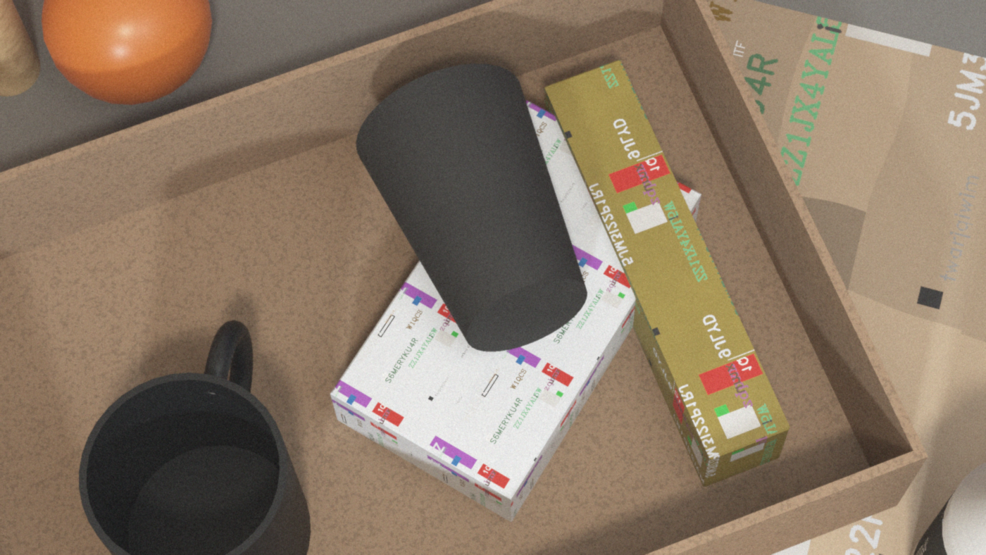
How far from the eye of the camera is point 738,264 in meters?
0.939

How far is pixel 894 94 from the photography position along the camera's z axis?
3.191 feet

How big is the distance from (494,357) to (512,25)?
0.155 metres

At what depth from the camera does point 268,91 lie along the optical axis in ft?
2.946

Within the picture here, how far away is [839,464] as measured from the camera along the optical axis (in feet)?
2.964

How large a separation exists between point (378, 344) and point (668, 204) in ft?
0.462

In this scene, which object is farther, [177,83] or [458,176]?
[177,83]

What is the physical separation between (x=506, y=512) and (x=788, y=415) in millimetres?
134

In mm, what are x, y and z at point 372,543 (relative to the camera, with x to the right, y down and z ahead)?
(-52, 116, 894)

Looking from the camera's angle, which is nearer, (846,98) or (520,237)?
(520,237)

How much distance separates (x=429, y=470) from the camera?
89.9 centimetres

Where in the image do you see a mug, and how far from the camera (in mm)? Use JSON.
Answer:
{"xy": [194, 465], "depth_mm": 903}

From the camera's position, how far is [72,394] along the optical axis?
3.021 ft

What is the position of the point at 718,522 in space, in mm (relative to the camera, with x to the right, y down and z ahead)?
(98, 107, 895)

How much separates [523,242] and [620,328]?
0.076m

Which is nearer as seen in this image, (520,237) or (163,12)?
(520,237)

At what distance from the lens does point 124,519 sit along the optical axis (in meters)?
0.884

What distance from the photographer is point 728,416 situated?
2.838 feet
